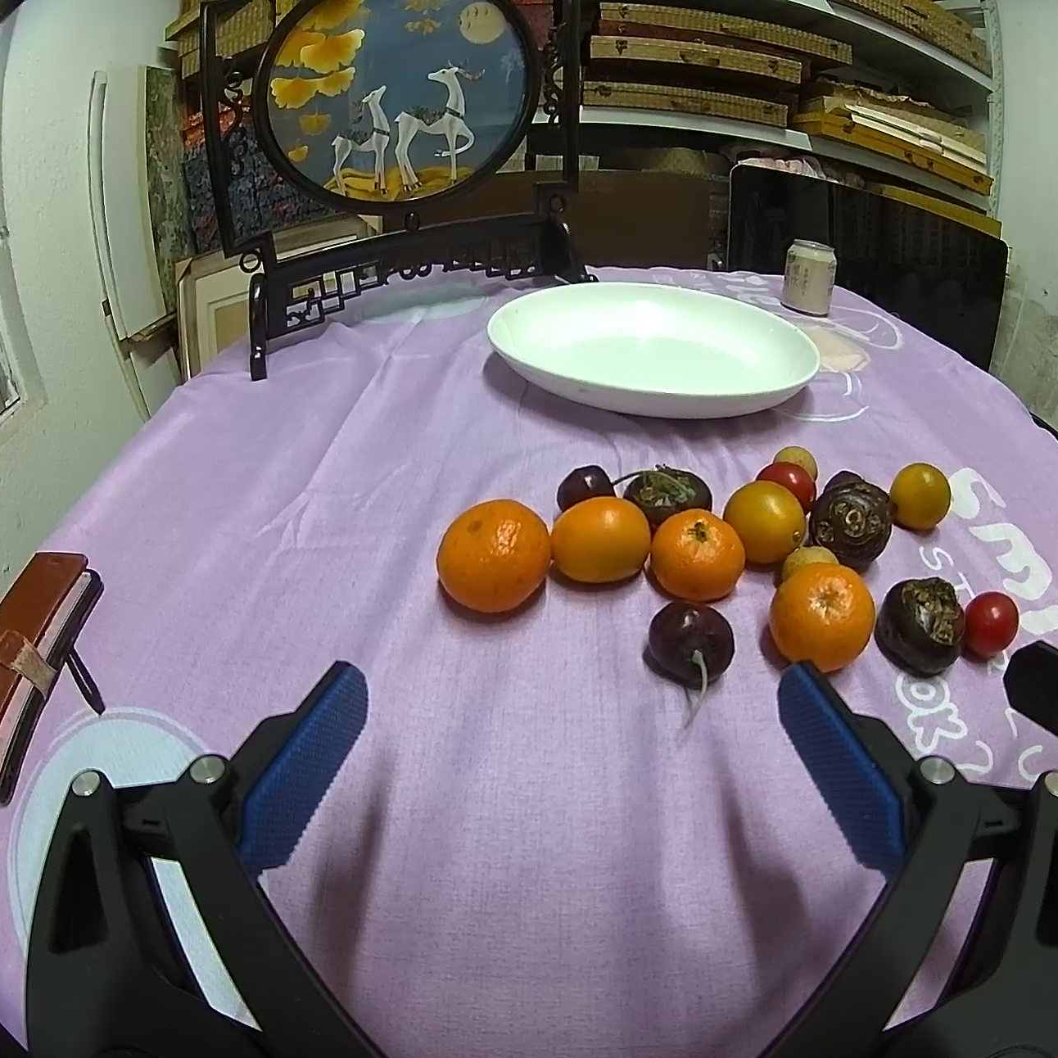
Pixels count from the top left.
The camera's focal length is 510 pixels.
<question>Need the closer of the can and the orange at <495, 552> to the camera.
A) the can
B) the orange</question>
<answer>B</answer>
<question>What is the depth value of the tangerine at <695, 549>?
A) 7.4 inches
B) 18.2 inches
C) 11.6 inches</question>
<answer>A</answer>
<question>the orange at <495, 552> how wide
A) 0.6 inches
B) 1.8 inches
C) 0.3 inches
D) 1.0 inches</question>
<answer>B</answer>
